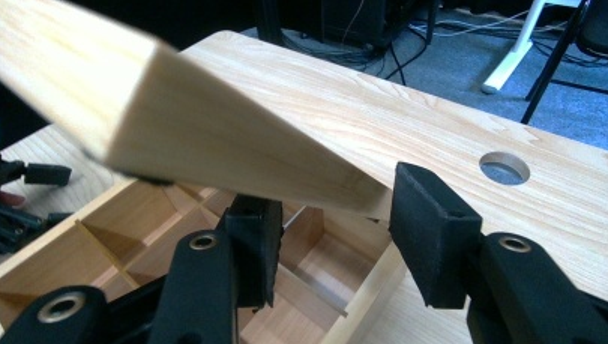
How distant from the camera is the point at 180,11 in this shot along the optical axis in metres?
1.126

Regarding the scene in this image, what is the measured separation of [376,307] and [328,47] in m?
1.625

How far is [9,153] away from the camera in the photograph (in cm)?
43.7

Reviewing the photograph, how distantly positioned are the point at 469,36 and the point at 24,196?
6.124 feet

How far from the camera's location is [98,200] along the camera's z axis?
270 millimetres

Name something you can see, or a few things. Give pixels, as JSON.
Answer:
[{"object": "lid", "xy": [174, 122]}]

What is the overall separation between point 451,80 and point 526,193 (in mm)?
1255

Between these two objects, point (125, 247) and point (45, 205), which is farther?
point (45, 205)

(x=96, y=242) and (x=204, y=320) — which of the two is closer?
(x=204, y=320)

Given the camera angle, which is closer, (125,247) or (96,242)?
(96,242)

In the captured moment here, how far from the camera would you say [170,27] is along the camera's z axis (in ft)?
3.643

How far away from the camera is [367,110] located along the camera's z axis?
0.437 m

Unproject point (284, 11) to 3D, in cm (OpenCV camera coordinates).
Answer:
(-8.5, -70.5, 143.1)

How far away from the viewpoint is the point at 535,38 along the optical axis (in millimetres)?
1547

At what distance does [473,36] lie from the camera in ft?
5.396

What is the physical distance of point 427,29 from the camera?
172.4 centimetres

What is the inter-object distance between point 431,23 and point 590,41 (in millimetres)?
881

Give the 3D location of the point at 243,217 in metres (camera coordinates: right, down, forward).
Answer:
(-0.013, 0.010, 0.073)
